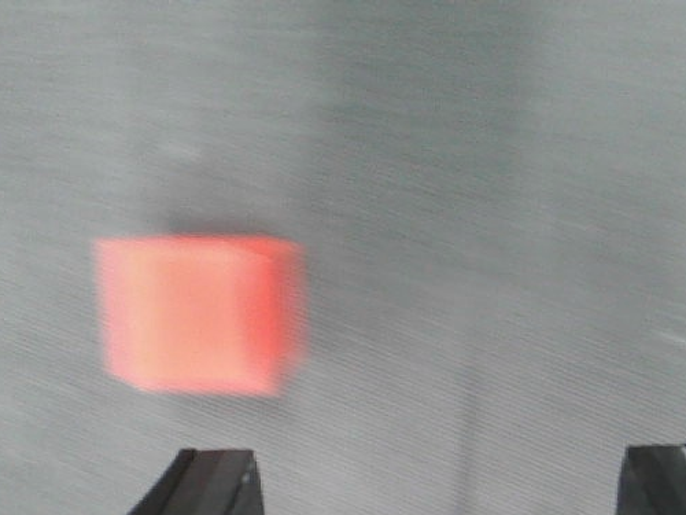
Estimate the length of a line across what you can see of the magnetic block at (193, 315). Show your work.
Real size ~ 6.0 cm
Opposite edges: (102, 315), (303, 315)
Apparent size = 303 - 102 = 201 px
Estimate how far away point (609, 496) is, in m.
0.200
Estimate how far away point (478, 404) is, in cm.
19.8
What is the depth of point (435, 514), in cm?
20.4
